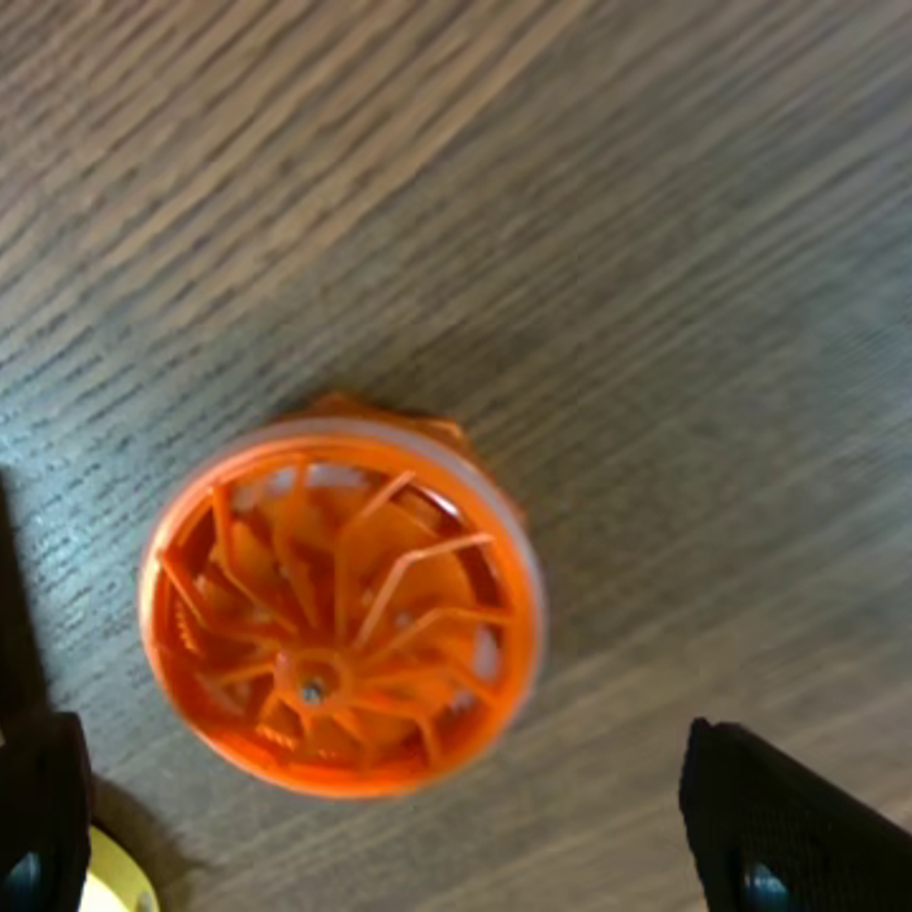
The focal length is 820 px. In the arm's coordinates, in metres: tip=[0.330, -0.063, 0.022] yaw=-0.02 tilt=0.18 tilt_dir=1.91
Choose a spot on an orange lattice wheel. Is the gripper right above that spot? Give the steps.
Orange lattice wheel: at (345, 591)
Where the gripper would land: (410, 718)
Gap right in the image: about -0.008 m
Gap up in the image: about 0.017 m
Image right, in the arm's axes = (cos(yaw), sin(yaw)) = (cos(-0.02), sin(-0.02)) = (1.000, -0.020)
Image up, in the arm's axes = (-sin(yaw), cos(yaw)) = (0.020, 1.000)
Move = gap right * image right + gap up * image up = -0.008 * (1.000, -0.020) + 0.017 * (0.020, 1.000) = (-0.008, 0.017) m
Goal = tip + move = (0.330, -0.063) + (-0.008, 0.017) = (0.322, -0.046) m
Distance to move = sqrt((-0.008)^2 + 0.017^2) = 0.019 m
Lined up (within 0.02 m)? 0.019 < 0.02, so yes
